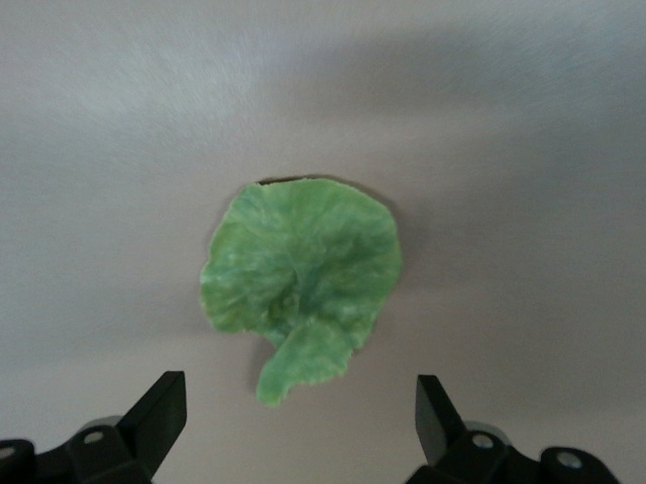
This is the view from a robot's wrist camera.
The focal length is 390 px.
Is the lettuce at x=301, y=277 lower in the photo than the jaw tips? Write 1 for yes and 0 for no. 0
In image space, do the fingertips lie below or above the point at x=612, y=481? above
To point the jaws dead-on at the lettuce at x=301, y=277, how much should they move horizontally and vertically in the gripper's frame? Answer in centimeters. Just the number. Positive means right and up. (-0.4, 3.9)
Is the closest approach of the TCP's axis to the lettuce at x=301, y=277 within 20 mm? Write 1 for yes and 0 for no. 0
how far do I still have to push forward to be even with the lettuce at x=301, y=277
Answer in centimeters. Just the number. 6.2
